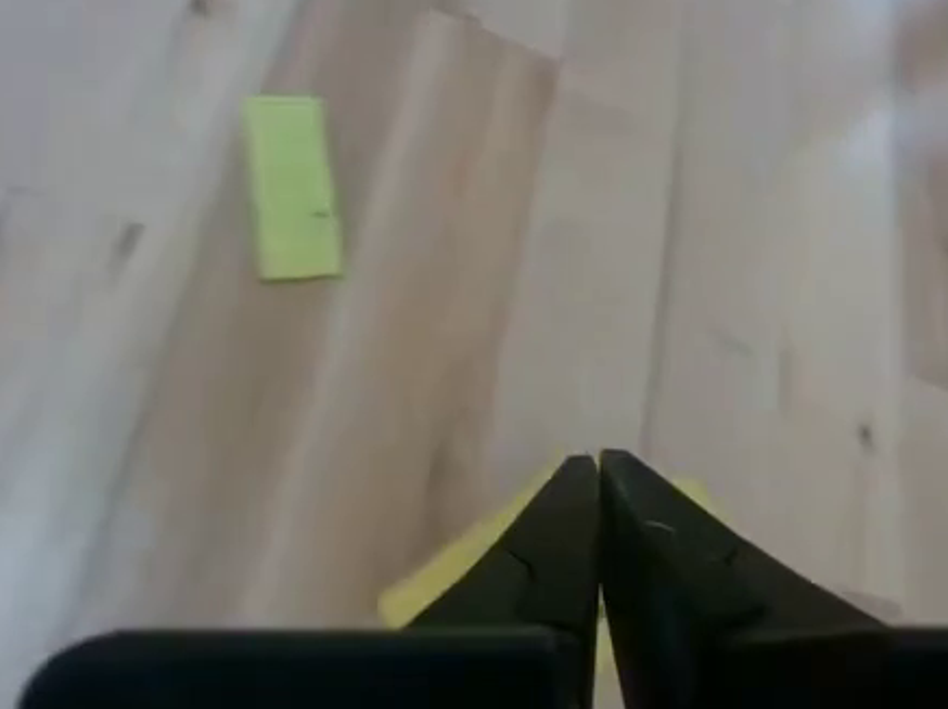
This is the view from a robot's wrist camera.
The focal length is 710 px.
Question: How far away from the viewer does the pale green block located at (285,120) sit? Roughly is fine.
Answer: It's about 18 cm away.

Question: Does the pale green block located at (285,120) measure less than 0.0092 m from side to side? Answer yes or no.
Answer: no

